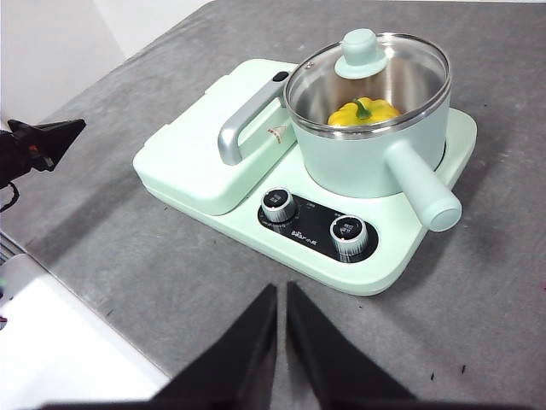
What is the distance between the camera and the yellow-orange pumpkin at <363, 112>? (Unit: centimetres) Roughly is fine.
Roughly 39 centimetres.
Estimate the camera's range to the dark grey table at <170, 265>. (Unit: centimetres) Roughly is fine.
Roughly 47 centimetres.
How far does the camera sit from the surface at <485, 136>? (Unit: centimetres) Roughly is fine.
Roughly 48 centimetres.
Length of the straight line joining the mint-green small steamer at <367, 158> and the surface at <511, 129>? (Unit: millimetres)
Roughly 246 millimetres.
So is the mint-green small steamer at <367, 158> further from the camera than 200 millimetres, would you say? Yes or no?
Yes.
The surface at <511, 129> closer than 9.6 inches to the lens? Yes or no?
No.
